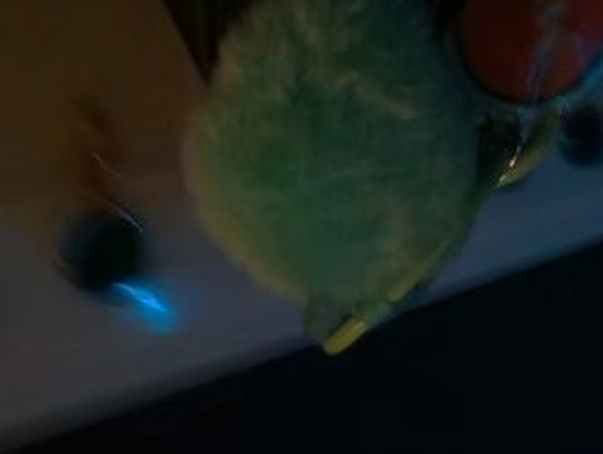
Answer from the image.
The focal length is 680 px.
The camera's distance to pixel x=212, y=9 comes out to 0.07 m.
The straight-line distance between pixel x=440, y=191 and pixel x=212, y=9 is 0.03 m.
From where the picture was taken, pixel x=440, y=191 is about 0.08 m away.
Pixel x=447, y=145 has a depth from the camera of 0.08 m.
From the lens, pixel x=258, y=55 is about 0.07 m away.
